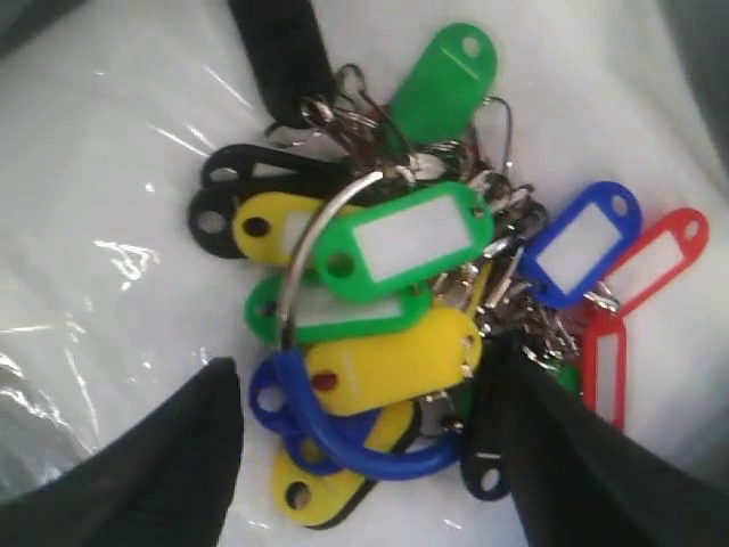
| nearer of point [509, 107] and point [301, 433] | point [301, 433] |
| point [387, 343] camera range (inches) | 5.8 |
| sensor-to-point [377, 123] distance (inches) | 6.4 |
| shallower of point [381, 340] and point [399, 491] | point [381, 340] |
